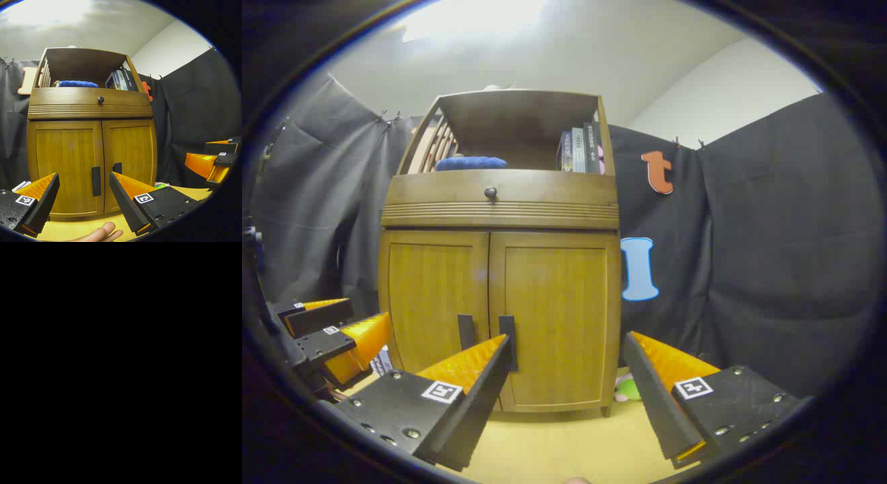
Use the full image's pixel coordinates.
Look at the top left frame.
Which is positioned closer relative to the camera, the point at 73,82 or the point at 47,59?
the point at 73,82

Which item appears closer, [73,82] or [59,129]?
[59,129]

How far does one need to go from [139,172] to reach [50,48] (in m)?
0.91

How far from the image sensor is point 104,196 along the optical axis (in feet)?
1.07

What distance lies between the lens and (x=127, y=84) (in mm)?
639

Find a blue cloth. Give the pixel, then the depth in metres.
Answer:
(76, 84), 0.409 metres

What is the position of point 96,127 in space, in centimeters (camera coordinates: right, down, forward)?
(-8.6, 2.6, 38.0)

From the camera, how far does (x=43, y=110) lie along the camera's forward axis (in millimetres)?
293

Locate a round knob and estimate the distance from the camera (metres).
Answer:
(100,99), 0.389 metres

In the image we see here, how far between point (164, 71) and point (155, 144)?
1.25 meters

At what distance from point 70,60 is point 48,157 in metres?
0.69

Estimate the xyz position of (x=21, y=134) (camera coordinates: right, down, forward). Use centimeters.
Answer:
(-65.9, 10.7, 49.2)

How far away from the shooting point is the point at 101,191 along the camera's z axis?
0.31 metres

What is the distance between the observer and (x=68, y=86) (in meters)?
0.39

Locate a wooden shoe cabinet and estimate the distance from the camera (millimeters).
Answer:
(90, 111), 376 millimeters

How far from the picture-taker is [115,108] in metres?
0.43

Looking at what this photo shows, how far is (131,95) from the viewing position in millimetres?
499

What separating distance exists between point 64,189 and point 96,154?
0.19 metres

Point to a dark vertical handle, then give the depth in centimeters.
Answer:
[96, 181], 31.1 centimeters

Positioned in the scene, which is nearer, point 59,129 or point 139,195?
point 139,195

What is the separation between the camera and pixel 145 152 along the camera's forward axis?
454 millimetres
